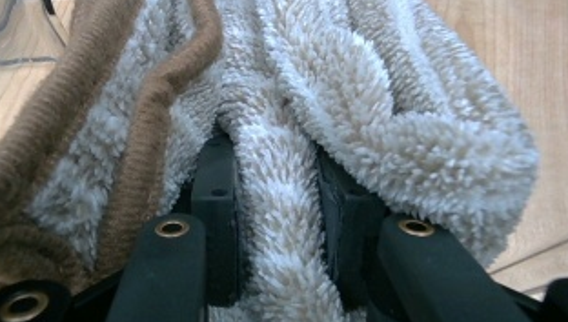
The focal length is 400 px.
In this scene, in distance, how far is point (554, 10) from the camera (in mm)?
168

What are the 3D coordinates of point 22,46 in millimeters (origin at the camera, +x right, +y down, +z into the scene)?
(-113, -50, 162)

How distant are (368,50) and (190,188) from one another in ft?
0.173

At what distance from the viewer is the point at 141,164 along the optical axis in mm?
86

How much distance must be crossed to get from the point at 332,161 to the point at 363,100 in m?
0.015

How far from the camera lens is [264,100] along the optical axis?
9.9 centimetres

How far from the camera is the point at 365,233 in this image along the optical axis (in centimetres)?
8.3

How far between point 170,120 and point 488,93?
0.233 feet

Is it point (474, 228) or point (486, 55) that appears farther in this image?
point (486, 55)

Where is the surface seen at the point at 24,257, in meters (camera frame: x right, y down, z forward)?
(-0.052, 0.019, 0.073)

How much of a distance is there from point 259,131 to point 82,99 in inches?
1.59

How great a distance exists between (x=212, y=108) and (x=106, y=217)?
0.120 ft

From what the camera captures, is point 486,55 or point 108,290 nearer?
point 108,290

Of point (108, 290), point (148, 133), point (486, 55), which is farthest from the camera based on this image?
point (486, 55)

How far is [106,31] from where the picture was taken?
88 mm

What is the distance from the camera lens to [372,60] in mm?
93

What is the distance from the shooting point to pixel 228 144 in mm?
99

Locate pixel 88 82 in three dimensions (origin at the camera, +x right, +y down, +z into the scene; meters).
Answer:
(-0.043, -0.017, 0.083)

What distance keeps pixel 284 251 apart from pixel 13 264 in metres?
0.055

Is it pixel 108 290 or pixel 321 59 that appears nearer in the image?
pixel 108 290

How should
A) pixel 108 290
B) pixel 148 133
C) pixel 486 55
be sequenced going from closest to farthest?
1. pixel 108 290
2. pixel 148 133
3. pixel 486 55

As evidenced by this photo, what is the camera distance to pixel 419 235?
75 millimetres

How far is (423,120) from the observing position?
83mm
